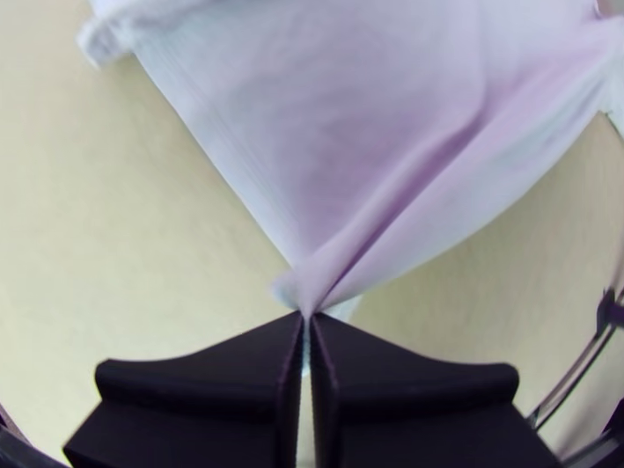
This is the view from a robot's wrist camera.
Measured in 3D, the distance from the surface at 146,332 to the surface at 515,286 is 10.4 in.
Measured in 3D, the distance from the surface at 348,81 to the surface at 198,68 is 3.6 in.
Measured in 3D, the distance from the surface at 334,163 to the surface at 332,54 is 2.9 in.
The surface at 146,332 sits 6.3 in from the camera.
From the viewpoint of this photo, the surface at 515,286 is 7.8 in away.
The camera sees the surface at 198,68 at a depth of 6.1 in.
